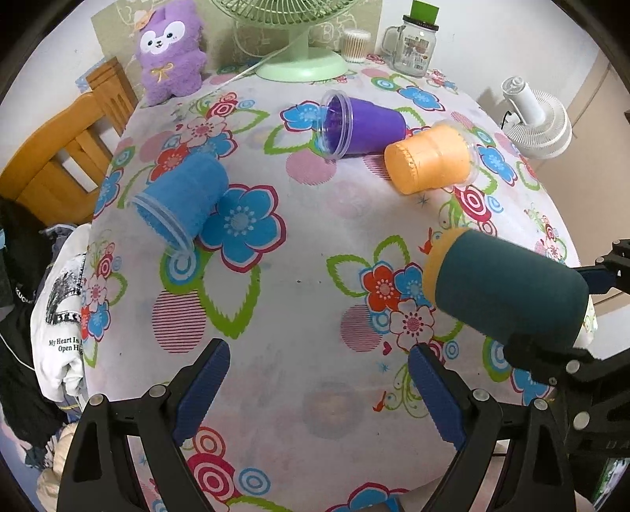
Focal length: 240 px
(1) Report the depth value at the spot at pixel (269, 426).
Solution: Approx. 15.8 centimeters
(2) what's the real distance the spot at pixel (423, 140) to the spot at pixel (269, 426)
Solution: Approx. 28.0 centimeters
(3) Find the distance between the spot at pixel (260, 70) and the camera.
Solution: Approx. 31.5 centimeters
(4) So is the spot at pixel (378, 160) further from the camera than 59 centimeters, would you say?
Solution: No
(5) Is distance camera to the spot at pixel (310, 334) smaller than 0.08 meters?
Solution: No
